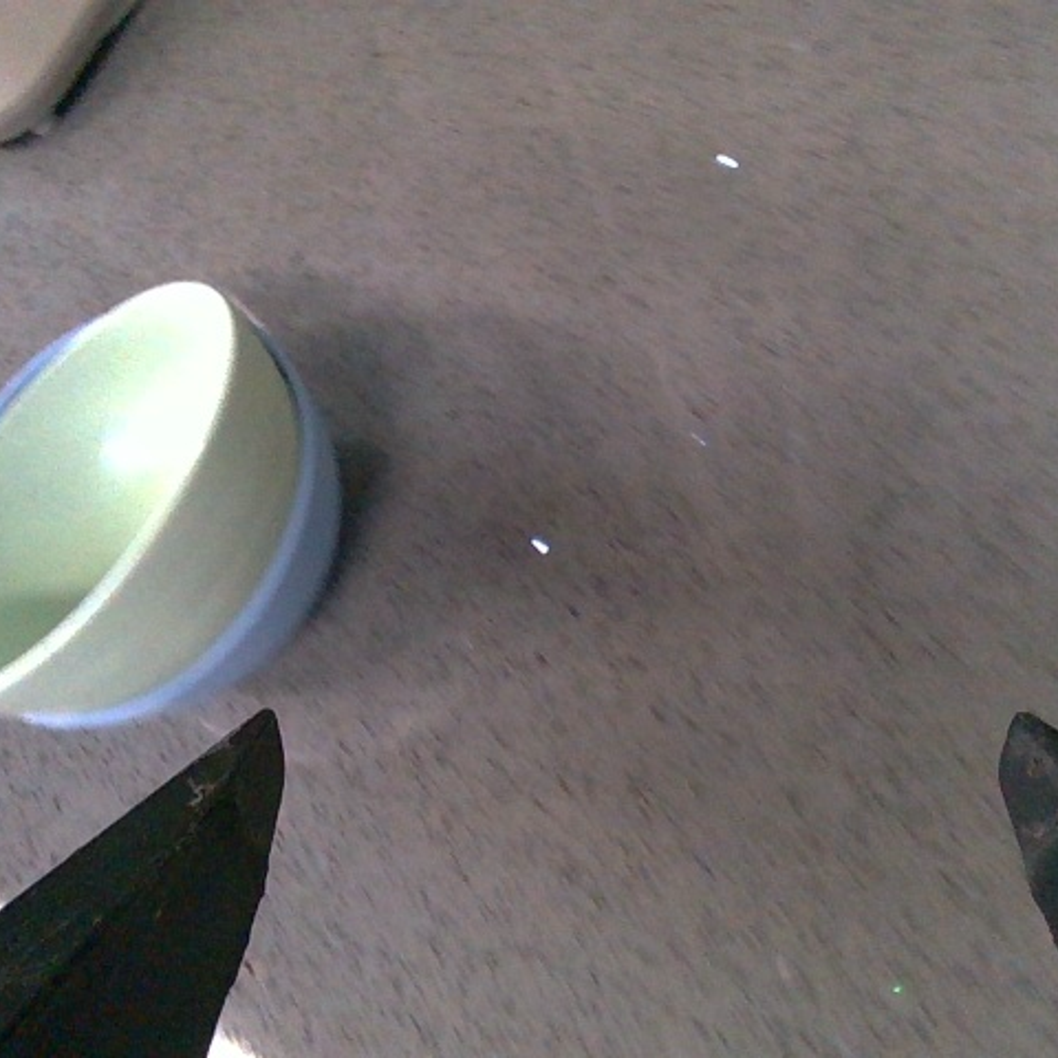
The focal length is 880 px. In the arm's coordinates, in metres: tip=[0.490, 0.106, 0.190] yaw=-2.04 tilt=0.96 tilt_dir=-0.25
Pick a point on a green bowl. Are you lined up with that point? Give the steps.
Green bowl: at (91, 516)
Where the gripper would land, going straight down: (743, 841)
Error right in the image ≈ -0.211 m
Error up in the image ≈ 0.105 m
Image right, in the arm's axes = (cos(yaw), sin(yaw)) = (cos(-2.04), sin(-2.04)) = (-0.452, -0.892)
Image up, in the arm's axes = (-sin(yaw), cos(yaw)) = (0.892, -0.452)
Move = error right × image right + error up × image up = -0.211 × (-0.452, -0.892) + 0.105 × (0.892, -0.452) = (0.189, 0.141) m
Target = tip + move = (0.490, 0.106) + (0.189, 0.141) = (0.679, 0.247) m
Distance to move = √(0.189² + 0.141²) = 0.236 m
Lined up (within 0.02 m)? 0.236 ≥ 0.02, so no
